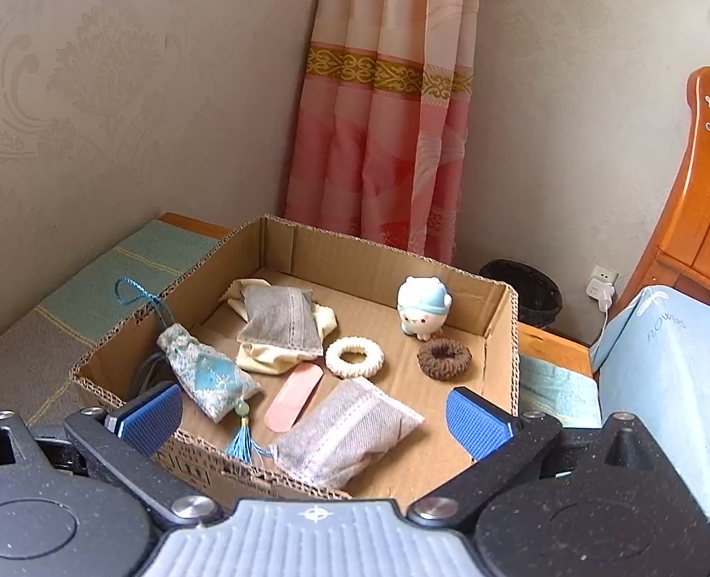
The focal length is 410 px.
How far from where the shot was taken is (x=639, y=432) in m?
0.074

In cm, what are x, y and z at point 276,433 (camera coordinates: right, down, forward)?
(-5.2, 9.8, 26.4)

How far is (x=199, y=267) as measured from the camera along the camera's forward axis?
0.310 meters

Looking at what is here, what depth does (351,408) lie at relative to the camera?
0.270 metres

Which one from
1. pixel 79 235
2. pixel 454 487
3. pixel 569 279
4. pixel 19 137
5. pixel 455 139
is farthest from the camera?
pixel 569 279

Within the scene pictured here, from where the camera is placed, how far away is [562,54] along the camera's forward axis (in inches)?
33.82

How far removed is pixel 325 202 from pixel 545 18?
77.9 centimetres

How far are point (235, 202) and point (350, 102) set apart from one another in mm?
288

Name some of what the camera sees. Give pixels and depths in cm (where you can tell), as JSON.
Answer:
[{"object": "brown ring", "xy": [444, 358]}, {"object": "pink curtain", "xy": [380, 134], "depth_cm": 74.7}, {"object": "grey sachet", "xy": [281, 321], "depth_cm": 32.1}, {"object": "cardboard box", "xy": [230, 267], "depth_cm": 36.1}, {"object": "black bin", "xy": [523, 292]}, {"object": "cream cloth", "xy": [269, 358], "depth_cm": 29.5}]

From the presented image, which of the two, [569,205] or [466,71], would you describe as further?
[569,205]

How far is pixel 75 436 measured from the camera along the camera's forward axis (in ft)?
0.217

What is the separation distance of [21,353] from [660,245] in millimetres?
1241

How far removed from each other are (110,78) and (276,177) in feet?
1.586

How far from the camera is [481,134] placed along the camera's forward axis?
1.047 metres

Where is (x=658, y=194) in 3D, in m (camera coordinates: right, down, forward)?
(0.883, -0.269, 0.928)

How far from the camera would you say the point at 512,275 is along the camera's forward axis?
3.816 ft

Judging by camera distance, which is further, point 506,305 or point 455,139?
point 455,139

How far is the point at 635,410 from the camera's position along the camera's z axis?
28.23 inches
